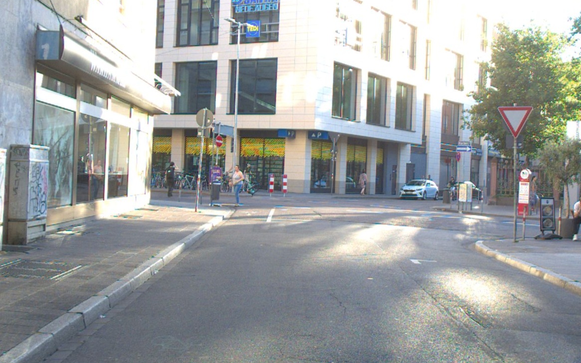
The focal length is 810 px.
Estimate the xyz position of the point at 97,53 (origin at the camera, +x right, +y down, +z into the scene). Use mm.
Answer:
(-4065, -2576, 16864)

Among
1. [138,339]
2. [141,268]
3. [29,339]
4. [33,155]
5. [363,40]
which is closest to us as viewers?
[29,339]

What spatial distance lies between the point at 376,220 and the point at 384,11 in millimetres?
34584

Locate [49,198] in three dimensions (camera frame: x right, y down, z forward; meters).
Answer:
(-4.36, 0.29, 14.56)

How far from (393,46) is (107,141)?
40.5 m

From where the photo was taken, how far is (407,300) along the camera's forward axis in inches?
372

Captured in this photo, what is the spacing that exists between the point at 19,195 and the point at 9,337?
744 cm

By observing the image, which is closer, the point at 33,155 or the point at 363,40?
the point at 33,155

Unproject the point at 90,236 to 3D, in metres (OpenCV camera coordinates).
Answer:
(-3.77, 0.98, 15.17)

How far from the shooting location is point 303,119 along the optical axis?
49.4 metres

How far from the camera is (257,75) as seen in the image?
256 feet

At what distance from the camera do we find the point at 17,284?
9101mm

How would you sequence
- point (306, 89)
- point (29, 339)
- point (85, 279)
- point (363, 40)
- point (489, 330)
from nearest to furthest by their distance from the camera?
point (29, 339) → point (489, 330) → point (85, 279) → point (306, 89) → point (363, 40)

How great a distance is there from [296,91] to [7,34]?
37.0m

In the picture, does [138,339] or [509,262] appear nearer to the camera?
[138,339]

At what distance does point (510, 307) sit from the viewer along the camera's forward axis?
933cm

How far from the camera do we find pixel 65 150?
16708mm

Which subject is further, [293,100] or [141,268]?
[293,100]

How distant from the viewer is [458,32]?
75756mm

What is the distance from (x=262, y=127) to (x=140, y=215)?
95.7 feet

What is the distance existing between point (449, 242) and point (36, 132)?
9.53 m

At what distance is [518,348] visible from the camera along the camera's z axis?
7182 millimetres

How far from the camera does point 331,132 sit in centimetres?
5066
